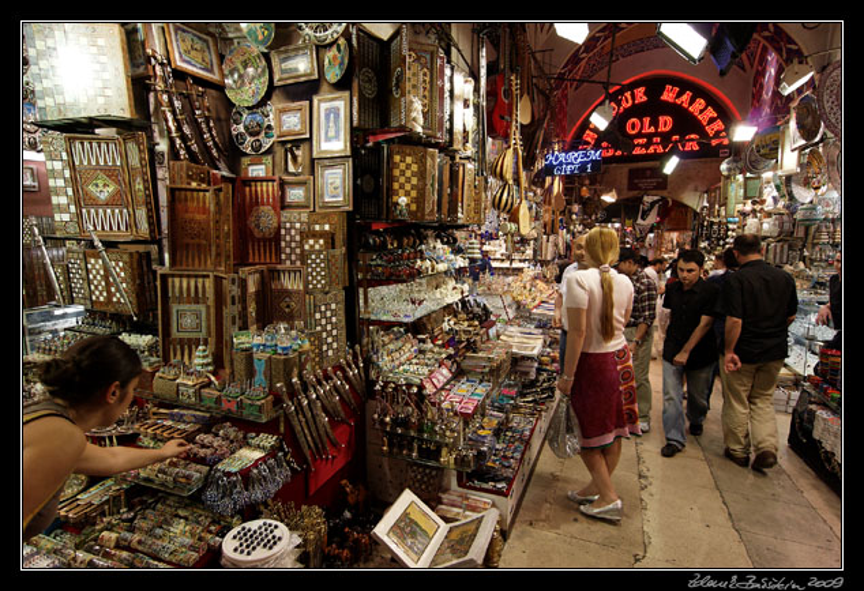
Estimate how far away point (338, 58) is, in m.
2.678
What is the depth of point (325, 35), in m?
2.650
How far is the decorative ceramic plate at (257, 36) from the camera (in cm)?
278.2
